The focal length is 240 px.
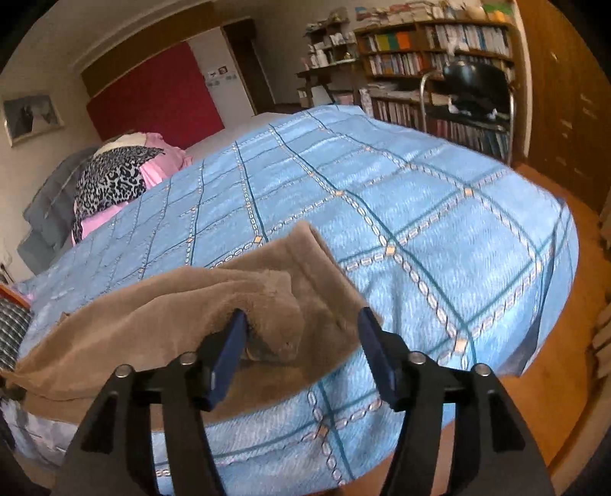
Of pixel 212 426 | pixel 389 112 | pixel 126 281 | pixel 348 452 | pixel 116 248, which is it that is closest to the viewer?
pixel 348 452

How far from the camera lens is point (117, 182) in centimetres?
93.0

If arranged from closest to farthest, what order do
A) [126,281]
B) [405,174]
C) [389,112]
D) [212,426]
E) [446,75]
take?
[212,426] → [405,174] → [126,281] → [446,75] → [389,112]

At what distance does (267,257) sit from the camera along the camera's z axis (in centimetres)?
25.0

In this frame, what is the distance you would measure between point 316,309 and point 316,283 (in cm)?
2.5

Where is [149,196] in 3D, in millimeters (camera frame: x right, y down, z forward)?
(-536, -199, 689)

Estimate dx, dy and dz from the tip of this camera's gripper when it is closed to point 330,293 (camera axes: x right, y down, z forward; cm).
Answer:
(2.3, -0.2, 6.8)

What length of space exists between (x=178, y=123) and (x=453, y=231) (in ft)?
12.650

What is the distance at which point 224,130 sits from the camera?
2463 mm

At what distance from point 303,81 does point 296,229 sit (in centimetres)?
409.7

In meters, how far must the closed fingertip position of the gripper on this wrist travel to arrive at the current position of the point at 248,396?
0.111

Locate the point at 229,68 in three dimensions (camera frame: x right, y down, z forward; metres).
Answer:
(-1.238, -3.151, 2.964)

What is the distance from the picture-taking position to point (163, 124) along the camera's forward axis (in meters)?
2.744

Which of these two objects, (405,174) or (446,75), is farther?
(446,75)

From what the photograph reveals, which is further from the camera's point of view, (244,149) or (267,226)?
(244,149)

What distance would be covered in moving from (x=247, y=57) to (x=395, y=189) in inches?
235.36

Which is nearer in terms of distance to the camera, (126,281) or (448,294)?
(448,294)

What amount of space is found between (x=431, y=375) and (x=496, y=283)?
161 mm

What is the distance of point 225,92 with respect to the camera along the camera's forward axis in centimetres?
315.1

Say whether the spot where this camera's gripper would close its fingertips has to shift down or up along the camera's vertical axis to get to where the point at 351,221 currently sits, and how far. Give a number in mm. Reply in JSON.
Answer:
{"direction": "up", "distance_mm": 76}

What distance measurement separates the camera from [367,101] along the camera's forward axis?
220.0cm

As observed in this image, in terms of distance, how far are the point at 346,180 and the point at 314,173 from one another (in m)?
0.085

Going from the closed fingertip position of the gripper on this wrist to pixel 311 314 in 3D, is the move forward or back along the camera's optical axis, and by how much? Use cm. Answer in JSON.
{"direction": "forward", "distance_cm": 6.5}

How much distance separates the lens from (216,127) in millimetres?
3109

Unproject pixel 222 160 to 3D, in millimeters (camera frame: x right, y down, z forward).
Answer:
(-255, -299, 685)

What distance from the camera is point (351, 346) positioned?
177 millimetres

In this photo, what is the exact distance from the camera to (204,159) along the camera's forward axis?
0.737 meters
